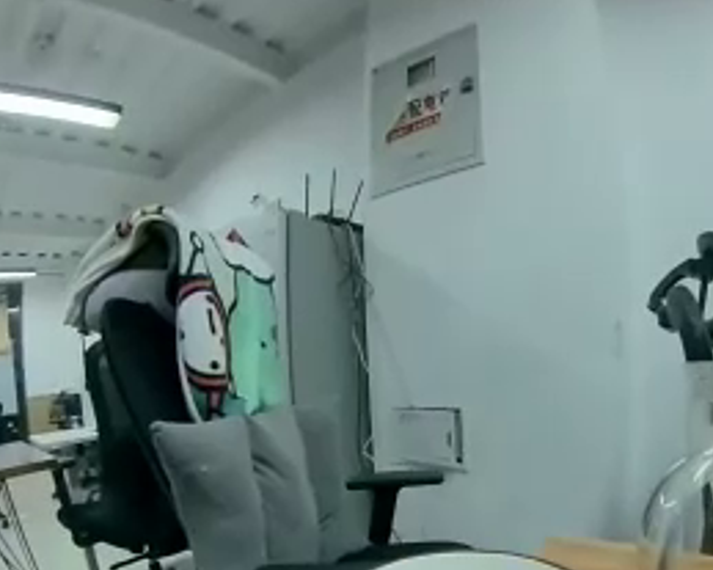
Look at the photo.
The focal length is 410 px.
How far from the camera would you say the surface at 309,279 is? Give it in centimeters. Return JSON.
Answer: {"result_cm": 151.0}
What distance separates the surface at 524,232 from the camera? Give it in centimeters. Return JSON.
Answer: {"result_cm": 122.0}
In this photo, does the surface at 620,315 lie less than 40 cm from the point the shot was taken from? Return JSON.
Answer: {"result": false}
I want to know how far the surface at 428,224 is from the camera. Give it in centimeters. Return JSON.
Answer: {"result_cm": 146.7}
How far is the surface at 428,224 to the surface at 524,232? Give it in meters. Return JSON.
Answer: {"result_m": 0.353}
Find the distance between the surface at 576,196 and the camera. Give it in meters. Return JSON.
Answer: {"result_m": 1.135}
